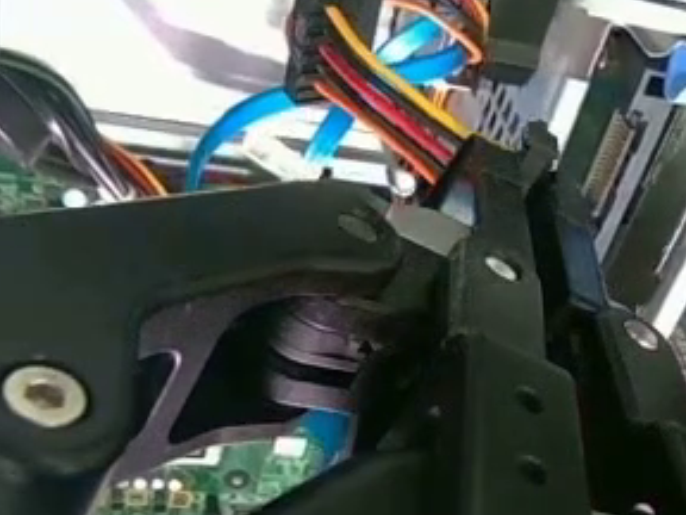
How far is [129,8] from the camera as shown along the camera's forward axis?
1.033 ft

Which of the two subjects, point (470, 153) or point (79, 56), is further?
point (79, 56)

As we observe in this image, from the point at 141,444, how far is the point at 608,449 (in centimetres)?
5.4

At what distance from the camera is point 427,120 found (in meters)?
0.162

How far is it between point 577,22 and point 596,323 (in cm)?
7.6

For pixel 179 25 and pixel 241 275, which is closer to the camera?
pixel 241 275

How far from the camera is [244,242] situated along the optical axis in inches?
4.08

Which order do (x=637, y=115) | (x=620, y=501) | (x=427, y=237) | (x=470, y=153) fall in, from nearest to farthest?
1. (x=620, y=501)
2. (x=427, y=237)
3. (x=470, y=153)
4. (x=637, y=115)

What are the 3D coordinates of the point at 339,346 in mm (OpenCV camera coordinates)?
(0, 11, 116)

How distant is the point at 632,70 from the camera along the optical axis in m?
0.172

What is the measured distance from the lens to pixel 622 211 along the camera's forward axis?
188 millimetres

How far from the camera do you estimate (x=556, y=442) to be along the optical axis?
3.48 inches

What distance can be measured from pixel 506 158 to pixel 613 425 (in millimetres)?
59

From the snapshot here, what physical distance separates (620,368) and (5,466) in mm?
76

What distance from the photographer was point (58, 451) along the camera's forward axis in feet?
0.236

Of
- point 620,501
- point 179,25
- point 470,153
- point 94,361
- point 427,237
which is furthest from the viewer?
point 179,25

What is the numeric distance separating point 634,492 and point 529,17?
0.245 ft

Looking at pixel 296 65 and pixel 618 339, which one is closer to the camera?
pixel 618 339

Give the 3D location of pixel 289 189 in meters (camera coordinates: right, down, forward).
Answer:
(-0.006, -0.008, 0.116)

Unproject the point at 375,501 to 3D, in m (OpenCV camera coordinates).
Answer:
(0.003, 0.022, 0.084)

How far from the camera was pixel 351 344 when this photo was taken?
11.5 centimetres

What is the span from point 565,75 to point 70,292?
120 mm

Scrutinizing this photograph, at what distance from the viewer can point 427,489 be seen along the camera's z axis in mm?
86
